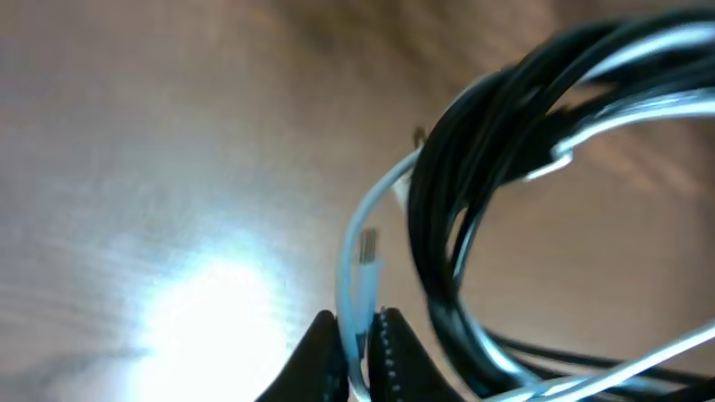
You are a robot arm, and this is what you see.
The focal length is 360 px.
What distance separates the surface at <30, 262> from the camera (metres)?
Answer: approx. 0.176 m
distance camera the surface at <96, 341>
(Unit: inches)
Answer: approx. 7.6 in
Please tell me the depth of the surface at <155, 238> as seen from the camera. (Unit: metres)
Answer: approx. 0.188 m
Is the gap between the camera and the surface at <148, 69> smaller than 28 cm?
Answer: yes
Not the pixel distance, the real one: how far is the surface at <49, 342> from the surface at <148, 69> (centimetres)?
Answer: approx. 15.1 cm
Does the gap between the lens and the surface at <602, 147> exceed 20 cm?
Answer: yes
